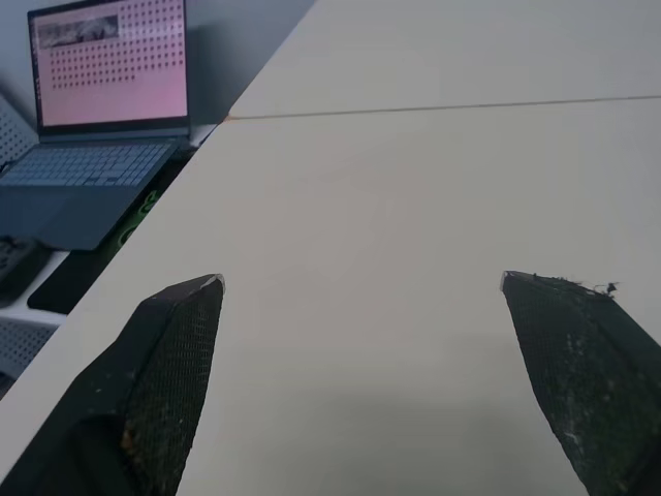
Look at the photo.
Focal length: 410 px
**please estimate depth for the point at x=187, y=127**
Its depth is about 0.627 metres.

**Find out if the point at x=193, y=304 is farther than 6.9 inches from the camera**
No.

